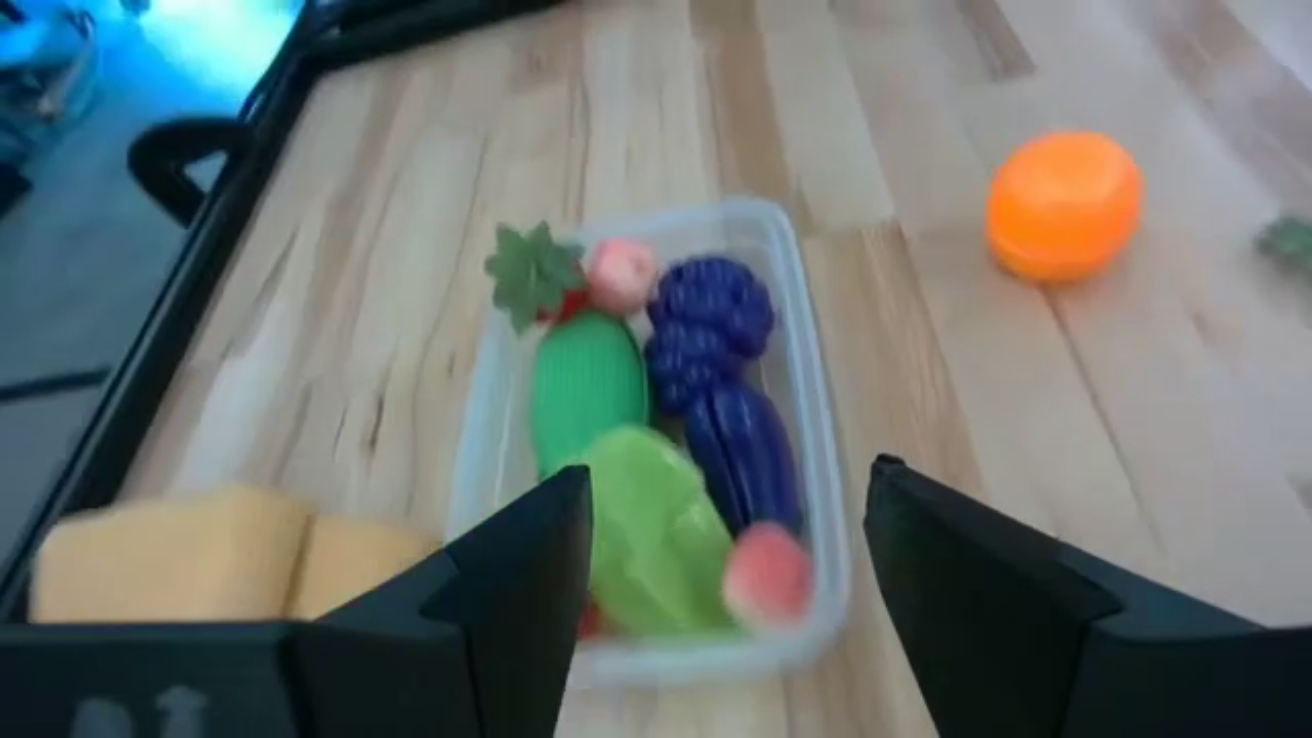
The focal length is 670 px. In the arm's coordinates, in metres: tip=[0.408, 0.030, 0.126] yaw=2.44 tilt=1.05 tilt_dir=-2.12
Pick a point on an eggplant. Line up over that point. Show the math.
Eggplant: pixel (734, 433)
Spot straight below the gripper: (782, 640)
Gap right in the picture ≈ -0.009 m
Gap up in the picture ≈ 0.071 m
Picture right, in the arm's axes = (cos(yaw), sin(yaw)) = (cos(2.44), sin(2.44)) = (-0.764, 0.645)
Picture up, in the arm's axes = (-sin(yaw), cos(yaw)) = (-0.645, -0.764)
Move = gap right · picture right + gap up · picture up = -0.009 · (-0.764, 0.645) + 0.071 · (-0.645, -0.764) = (-0.039, -0.060) m
New position = tip + move = (0.408, 0.030) + (-0.039, -0.060) = (0.369, -0.030) m
Length of the move = √((-0.039)² + (-0.060)²) = 0.072 m
Lined up before moving (within 0.02 m)? 0.072 ≥ 0.02, so no
